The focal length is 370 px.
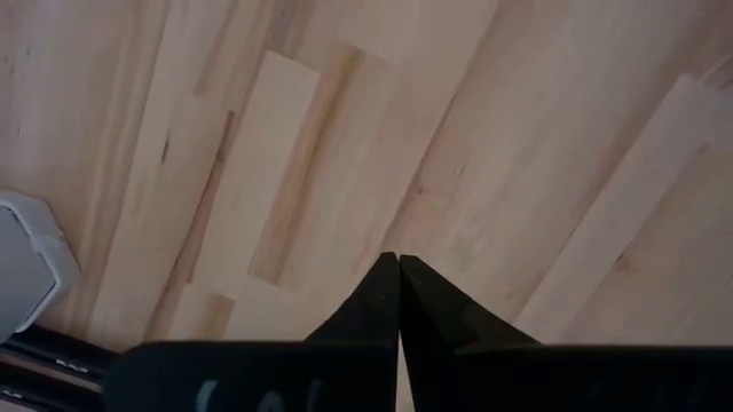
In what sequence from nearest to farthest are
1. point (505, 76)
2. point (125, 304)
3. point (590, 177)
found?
1. point (505, 76)
2. point (590, 177)
3. point (125, 304)

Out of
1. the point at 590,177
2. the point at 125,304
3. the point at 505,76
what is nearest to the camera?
the point at 505,76

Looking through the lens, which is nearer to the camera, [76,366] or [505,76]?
[505,76]

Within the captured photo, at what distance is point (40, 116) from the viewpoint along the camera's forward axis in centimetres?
27.9

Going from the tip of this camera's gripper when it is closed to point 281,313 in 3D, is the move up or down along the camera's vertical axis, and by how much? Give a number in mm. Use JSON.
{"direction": "down", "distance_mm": 73}

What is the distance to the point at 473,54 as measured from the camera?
0.26 m

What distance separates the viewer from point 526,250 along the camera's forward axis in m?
0.31

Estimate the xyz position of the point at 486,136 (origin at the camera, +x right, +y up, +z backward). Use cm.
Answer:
(8.8, 5.5, -27.8)

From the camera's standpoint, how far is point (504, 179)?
28.8 cm

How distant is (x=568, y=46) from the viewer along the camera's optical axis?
25.7 cm

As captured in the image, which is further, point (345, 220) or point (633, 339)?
point (633, 339)

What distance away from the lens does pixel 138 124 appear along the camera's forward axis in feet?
0.92

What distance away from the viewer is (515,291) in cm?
31.9

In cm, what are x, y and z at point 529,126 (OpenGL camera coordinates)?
(12.0, 6.2, -27.5)

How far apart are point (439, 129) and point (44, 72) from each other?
294 millimetres

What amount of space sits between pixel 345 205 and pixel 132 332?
0.23m

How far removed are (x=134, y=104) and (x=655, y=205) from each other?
41.2cm

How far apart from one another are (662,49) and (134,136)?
0.39 metres

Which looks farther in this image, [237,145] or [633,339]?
[633,339]

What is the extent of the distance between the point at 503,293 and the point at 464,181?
4.25 inches

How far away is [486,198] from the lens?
29.3 centimetres

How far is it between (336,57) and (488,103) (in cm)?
11.5

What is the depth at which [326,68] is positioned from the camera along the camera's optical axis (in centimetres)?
26.5

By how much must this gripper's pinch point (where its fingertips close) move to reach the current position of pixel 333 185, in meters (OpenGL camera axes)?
(-0.038, 0.038, -0.182)

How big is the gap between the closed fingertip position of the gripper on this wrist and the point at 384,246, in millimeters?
198

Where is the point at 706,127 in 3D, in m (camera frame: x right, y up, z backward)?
(0.251, 0.061, -0.273)

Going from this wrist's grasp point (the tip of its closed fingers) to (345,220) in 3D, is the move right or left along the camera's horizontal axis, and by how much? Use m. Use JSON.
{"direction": "left", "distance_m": 0.029}
